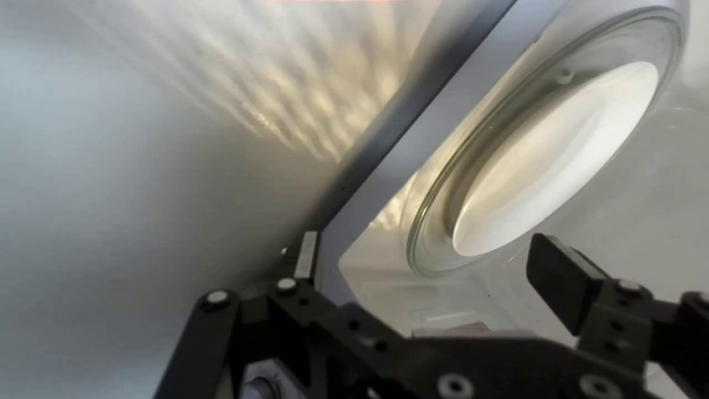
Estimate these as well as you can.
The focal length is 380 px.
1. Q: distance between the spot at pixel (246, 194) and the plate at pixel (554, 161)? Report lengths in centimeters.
Roughly 26.0cm in a straight line.
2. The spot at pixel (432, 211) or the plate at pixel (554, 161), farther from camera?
The plate at pixel (554, 161) is the farther one.
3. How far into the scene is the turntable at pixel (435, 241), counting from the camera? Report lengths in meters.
Looks like 0.319m.
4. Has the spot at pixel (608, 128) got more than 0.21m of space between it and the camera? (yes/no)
yes
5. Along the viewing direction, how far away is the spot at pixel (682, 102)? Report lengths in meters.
Estimated at 0.369m.
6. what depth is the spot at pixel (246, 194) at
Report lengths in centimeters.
24.2cm from the camera.
